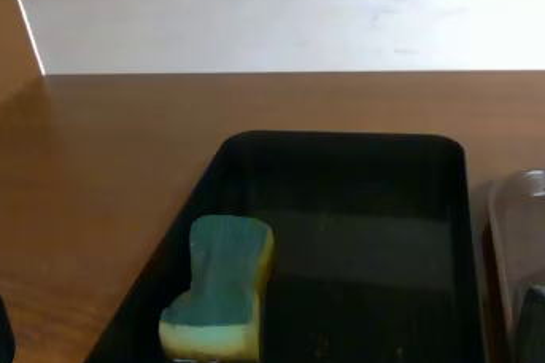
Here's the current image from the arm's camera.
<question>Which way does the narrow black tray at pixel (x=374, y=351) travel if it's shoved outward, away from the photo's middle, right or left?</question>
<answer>right</answer>
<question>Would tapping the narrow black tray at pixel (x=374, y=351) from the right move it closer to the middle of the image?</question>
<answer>yes</answer>
